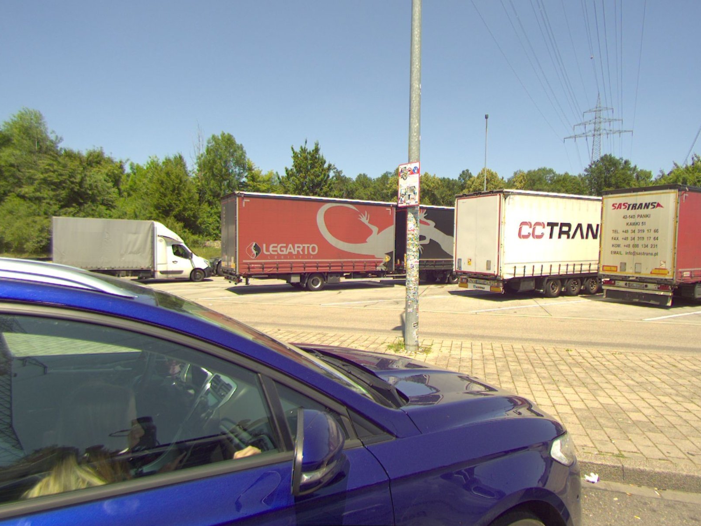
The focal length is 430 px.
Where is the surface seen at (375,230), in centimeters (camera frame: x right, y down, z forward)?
(119, -151, 2071)

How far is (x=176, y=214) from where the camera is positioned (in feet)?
122

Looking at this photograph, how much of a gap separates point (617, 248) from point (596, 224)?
1.08 meters

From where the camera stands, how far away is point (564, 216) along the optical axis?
57.5 feet

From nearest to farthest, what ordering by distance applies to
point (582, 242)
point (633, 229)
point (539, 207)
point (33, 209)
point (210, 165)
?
point (633, 229), point (539, 207), point (582, 242), point (33, 209), point (210, 165)

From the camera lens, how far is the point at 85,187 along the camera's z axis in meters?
37.1

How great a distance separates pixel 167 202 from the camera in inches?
1459

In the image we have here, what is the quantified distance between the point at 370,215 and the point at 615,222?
1001cm

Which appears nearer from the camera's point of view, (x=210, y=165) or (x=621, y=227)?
(x=621, y=227)

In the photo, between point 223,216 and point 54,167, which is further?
point 54,167

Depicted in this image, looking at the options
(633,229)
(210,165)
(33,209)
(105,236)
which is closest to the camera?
(633,229)

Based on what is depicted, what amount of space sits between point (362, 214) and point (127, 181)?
33599mm

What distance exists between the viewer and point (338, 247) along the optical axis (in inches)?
774

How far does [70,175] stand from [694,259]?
41765 mm

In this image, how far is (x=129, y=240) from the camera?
21.8 m

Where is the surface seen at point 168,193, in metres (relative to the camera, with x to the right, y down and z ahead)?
(-15.44, -5.61, 36.73)

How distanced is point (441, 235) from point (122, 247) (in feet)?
53.2

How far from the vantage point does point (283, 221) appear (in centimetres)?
1831

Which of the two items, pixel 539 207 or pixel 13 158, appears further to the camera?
pixel 13 158

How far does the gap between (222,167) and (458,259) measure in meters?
29.1

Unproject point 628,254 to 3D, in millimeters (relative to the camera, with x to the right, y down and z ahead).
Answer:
(9942, -285, 15279)

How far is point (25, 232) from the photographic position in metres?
29.1

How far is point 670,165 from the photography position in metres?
38.1
